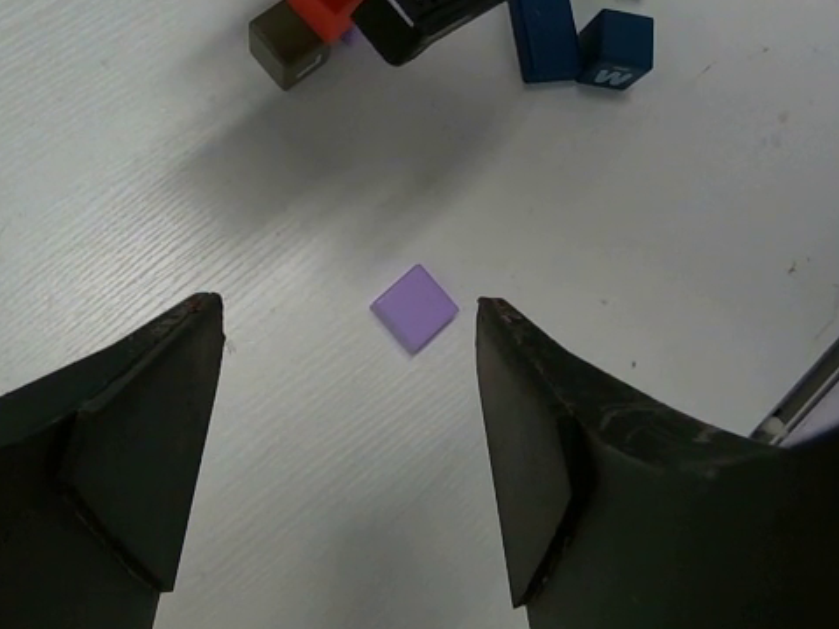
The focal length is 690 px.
Left or right of the claw is the lilac block near column 415, row 307? Answer in a sentence.

The side of the gripper that the lilac block near column 415, row 307 is on is the right.

Can you confirm the blue block near column 615, row 42 lies to the right of the end effector? Return a boolean.

true

What distance along the pointing axis separates the jaws from the blue block near column 615, row 42? Answer in a sentence.

The remaining forward travel before the fingers are even with the blue block near column 615, row 42 is 8 inches.

